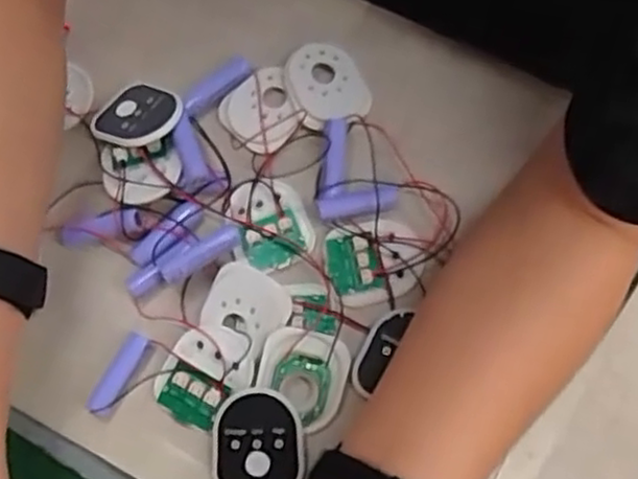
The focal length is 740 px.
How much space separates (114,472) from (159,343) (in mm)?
77

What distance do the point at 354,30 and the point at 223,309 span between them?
0.210 meters

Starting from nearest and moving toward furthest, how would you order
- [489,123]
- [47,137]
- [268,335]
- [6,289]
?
[6,289] < [47,137] < [268,335] < [489,123]

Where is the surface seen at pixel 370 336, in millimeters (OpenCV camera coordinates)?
(29, 55, 424)

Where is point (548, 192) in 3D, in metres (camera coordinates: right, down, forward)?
(0.116, -0.023, 0.374)

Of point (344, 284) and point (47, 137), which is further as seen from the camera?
point (344, 284)

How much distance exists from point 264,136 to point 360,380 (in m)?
0.159

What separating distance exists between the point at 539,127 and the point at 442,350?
179 mm

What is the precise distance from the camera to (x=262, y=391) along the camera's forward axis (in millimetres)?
412

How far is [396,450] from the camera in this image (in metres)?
0.320

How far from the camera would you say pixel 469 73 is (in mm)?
477

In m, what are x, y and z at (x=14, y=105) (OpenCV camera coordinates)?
(-0.149, -0.066, 0.361)

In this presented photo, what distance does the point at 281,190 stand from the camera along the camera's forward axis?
45.5 centimetres

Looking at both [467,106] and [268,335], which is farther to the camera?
[467,106]

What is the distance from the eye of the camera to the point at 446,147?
473 mm

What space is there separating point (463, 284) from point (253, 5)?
0.259 meters

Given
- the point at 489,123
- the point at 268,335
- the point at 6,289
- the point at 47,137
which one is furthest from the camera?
the point at 489,123

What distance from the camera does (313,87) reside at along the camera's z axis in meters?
0.464

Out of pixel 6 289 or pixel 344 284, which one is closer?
pixel 6 289

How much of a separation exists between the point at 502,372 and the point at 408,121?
206mm

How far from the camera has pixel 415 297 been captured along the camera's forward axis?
432 millimetres

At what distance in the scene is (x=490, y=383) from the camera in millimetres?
330

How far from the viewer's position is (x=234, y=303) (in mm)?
422
